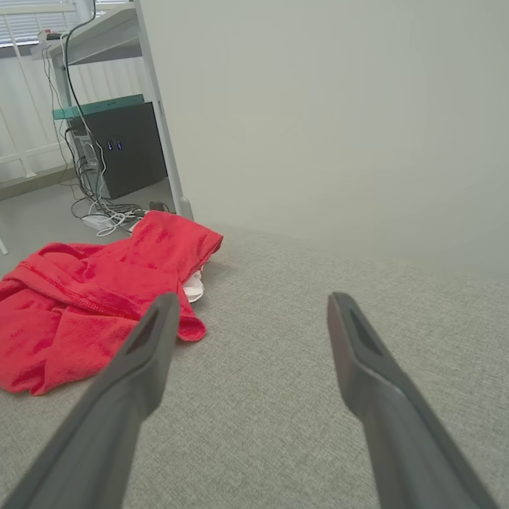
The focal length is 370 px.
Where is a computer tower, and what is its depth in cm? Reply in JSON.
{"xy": [124, 156], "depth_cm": 186.5}
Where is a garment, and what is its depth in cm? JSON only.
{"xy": [38, 334], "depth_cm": 26.8}
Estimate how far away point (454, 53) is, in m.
0.50
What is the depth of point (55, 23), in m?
2.21
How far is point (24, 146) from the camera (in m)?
2.29
